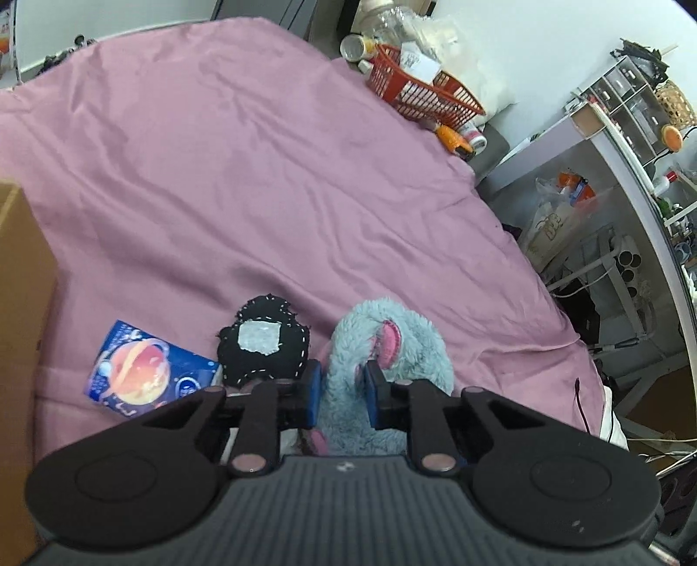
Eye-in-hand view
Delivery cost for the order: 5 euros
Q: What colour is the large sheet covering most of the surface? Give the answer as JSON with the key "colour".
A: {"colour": "pink"}
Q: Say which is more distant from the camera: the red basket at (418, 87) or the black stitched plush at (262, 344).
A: The red basket.
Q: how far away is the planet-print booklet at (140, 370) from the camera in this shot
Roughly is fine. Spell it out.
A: One hundred forty-four millimetres.
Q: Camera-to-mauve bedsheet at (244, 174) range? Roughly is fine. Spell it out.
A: Two hundred fifty-nine millimetres.
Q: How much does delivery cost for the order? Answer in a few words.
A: 5 euros
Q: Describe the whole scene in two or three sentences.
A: A black gripper reaches over a broad surface covered with a wrinkled cloth, where a fluffy soft item, a dark item with light stitching and a packet with a planet print lie close together. A basket holding assorted things sits at the far edge, and a cardboard box is partly visible on the left. On the right, a cluttered desk has shelves, bags and cables around it.
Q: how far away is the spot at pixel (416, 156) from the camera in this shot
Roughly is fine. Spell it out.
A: Three hundred eighty-four millimetres.
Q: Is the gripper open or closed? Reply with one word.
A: Open
